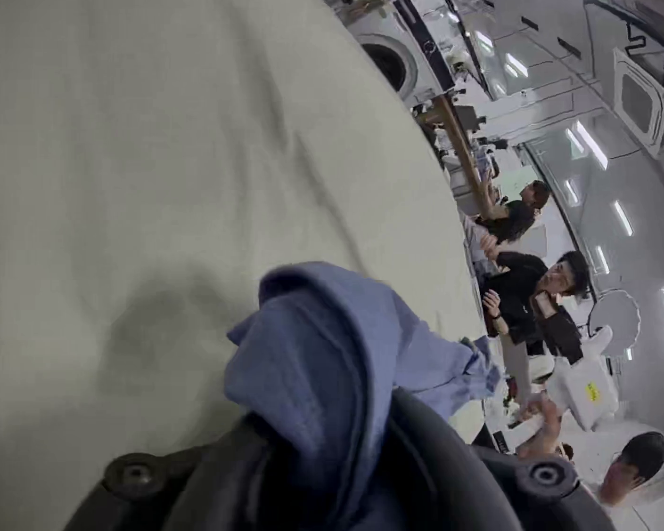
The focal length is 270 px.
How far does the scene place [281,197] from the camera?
16.7 cm

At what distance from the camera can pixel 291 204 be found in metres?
0.174

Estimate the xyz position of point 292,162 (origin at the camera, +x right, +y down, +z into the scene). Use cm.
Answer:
(-2.9, -7.6, 18.7)

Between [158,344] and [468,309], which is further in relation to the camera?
[468,309]

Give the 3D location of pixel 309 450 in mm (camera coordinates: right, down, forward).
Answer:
(-7, 53, 65)

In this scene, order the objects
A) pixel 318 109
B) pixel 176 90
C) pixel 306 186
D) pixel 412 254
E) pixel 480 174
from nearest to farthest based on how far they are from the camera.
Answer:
pixel 176 90 → pixel 306 186 → pixel 318 109 → pixel 412 254 → pixel 480 174

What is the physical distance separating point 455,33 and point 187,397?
868.3 centimetres

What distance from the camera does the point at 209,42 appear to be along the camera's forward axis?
0.447 ft

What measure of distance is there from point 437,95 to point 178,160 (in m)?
1.530

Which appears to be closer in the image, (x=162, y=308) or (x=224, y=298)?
(x=162, y=308)

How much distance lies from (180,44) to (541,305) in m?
0.493

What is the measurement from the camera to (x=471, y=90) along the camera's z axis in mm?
5666

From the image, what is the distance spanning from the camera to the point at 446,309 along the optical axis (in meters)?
0.458

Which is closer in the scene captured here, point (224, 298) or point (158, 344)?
point (158, 344)

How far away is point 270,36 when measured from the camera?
20.8 cm

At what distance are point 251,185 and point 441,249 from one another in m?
0.505

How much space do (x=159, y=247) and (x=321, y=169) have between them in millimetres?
156

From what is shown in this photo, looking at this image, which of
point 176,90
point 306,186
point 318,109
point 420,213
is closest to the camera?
point 176,90

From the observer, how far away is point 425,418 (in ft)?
0.221

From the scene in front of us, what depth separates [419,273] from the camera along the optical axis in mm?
374

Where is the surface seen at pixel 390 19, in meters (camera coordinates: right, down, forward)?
(0.260, -1.097, 0.840)

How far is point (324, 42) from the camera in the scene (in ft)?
1.182
